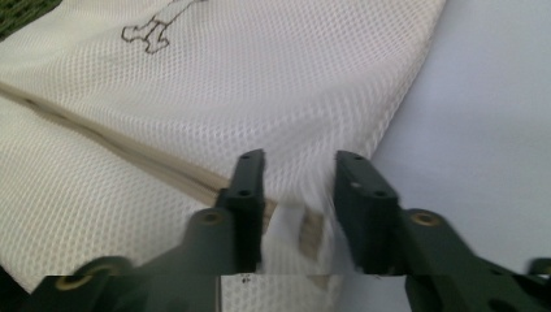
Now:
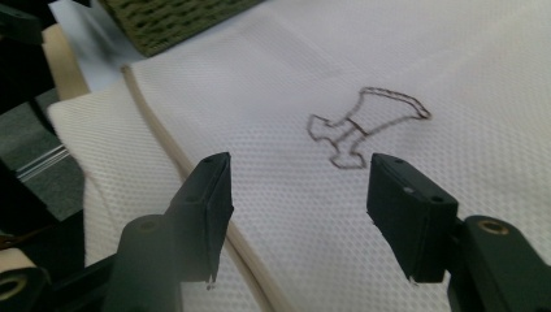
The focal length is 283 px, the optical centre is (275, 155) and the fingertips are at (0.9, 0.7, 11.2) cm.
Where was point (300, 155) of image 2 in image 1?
[120, 55]
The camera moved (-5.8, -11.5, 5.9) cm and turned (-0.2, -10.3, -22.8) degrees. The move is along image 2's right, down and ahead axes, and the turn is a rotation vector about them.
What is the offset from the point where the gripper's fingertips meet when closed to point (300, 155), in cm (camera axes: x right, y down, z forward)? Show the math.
In image 1: (120, 55)
Lens distortion: small
Corrected for the turn = (120, 55) rotated by (0.2, 10.3, 22.8) degrees = (226, 21)
Shift in y = 21 − 155 = -134 px
Pixels from centre = 21 − 155 = -134 px
Depth = (focal length × move down − pixels from centre × move ahead) / shift = (283 × (-11.5) − (-134) × 5.9) / (-134) = (-3254.5 − (-790.6)) / (-134) = -2463.9 / (-134) = 18.4 cm
Right of the camera = (x − centre x) × depth / focal length = (300 − 275) × 18.4 / 283 = 1.6 cm
Down from the camera = (y − centre y) × depth / focal length = (155 − 155) × 18.4 / 283 = 0.0 cm
Offset = (right, down, depth) − fingertips = (1.6, 0.0, 18.4) − (0.9, 0.7, 11.2) = (0.7, -0.7, 7.2) cm
If I closed now, would that point be between the fingertips? no
